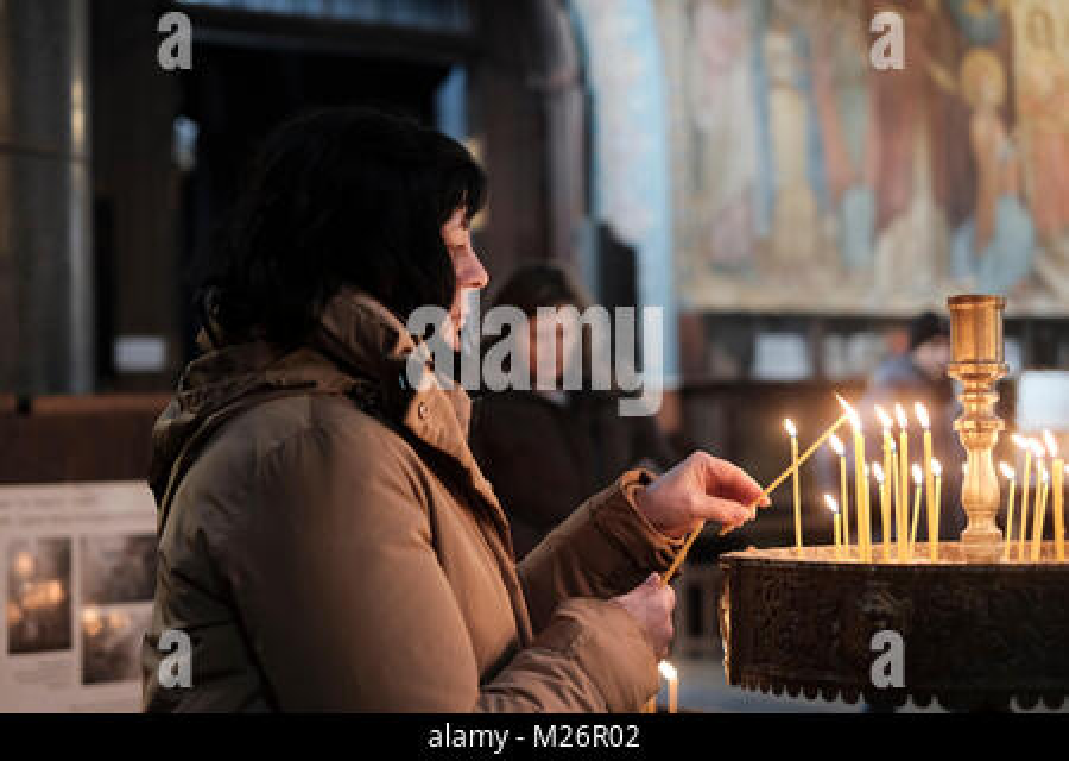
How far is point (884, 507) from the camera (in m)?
2.622
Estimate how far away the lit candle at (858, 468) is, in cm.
254.4
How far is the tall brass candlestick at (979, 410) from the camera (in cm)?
258.8
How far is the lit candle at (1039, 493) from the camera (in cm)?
255.9
